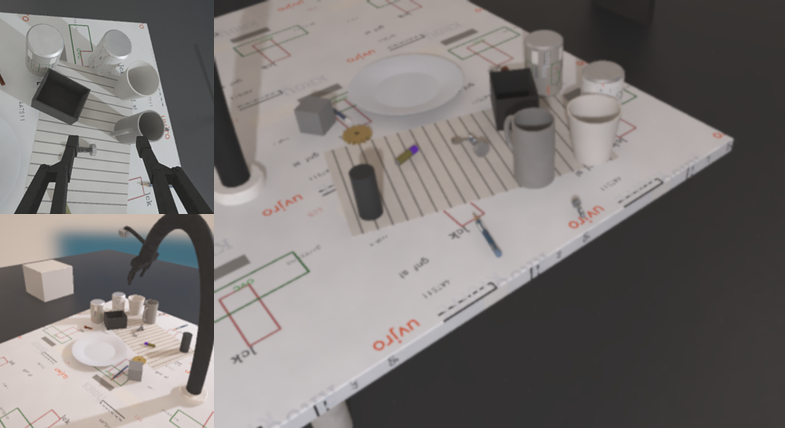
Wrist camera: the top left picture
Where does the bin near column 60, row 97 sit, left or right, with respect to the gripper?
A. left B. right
A.
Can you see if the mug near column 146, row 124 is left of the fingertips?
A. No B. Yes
A.
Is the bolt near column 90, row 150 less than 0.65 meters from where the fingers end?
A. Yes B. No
A.
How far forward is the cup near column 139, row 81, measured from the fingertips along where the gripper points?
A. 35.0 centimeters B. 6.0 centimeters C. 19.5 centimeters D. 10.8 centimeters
A.
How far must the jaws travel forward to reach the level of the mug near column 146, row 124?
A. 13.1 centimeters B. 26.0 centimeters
B.
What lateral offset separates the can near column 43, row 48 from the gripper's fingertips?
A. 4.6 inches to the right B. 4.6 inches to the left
B.
